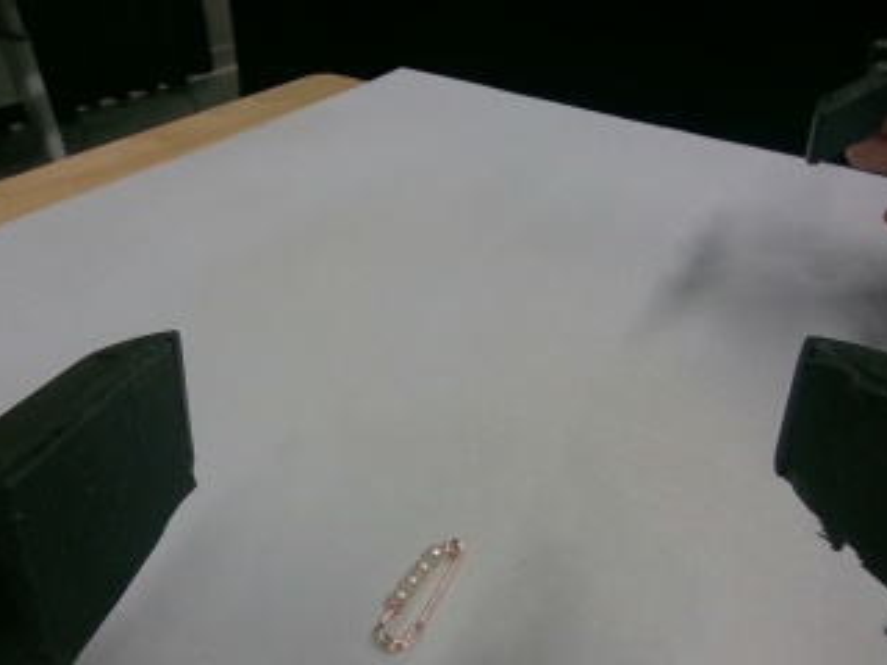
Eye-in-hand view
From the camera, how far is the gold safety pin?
Close to 7.3 inches.
